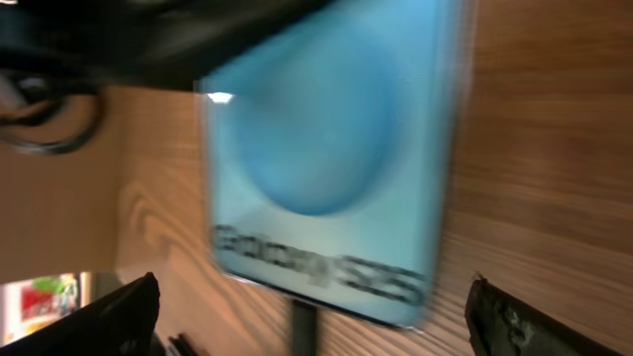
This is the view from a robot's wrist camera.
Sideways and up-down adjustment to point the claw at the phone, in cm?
0.4 cm right, then 5.5 cm up
